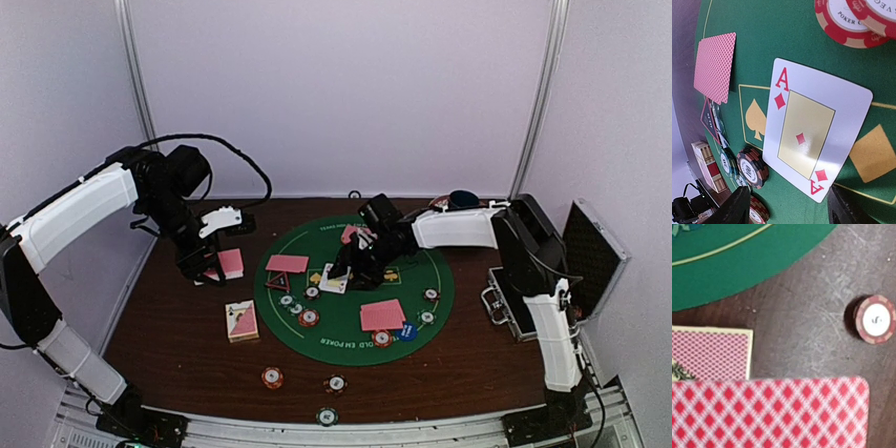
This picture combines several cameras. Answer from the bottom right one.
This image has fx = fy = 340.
Distance from camera: which is greater, the spot at pixel <827, 404> or the card box at <690, 353>?
Answer:
card box at <690, 353>
The spot at pixel <749, 328> is how far from the camera? (in metres) Digits only.
Answer:
0.271
Does the spot at pixel <672, 330> or the spot at pixel <839, 268> sit farther from the camera?
Answer:
spot at pixel <839, 268>
What is the distance between the spot at pixel <672, 330> and the card box at <690, 353>, measured point to point? (in metres) Digits only.
Answer:
0.021
Looking at this photo, what's the depth of the spot at pixel <802, 311>? (in metres) Digits only.
Answer:
0.280
